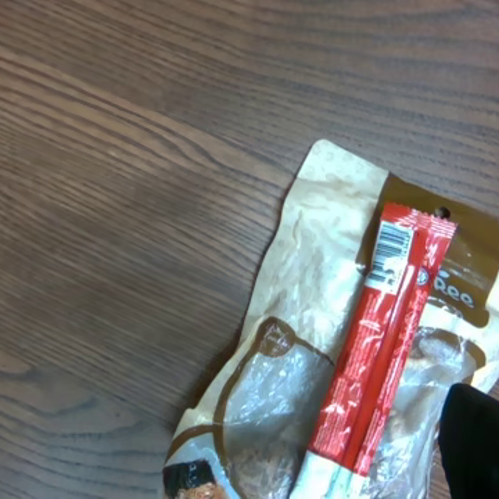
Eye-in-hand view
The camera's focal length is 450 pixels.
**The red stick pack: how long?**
About 12.5 centimetres.

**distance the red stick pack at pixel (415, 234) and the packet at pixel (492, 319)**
Estimated: 6.2 centimetres.

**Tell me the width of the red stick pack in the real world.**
Looks like 2.9 centimetres.

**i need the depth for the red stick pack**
Roughly 21.4 centimetres from the viewpoint.

